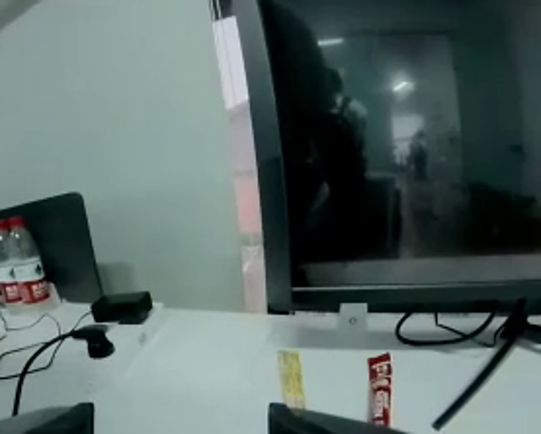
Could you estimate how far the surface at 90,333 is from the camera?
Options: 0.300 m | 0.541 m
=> 0.300 m
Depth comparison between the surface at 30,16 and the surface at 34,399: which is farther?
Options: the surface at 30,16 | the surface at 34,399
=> the surface at 30,16
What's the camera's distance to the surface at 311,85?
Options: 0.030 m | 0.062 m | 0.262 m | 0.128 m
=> 0.262 m
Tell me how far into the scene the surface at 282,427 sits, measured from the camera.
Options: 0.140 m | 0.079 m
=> 0.079 m
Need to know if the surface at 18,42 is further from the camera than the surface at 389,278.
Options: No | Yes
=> Yes
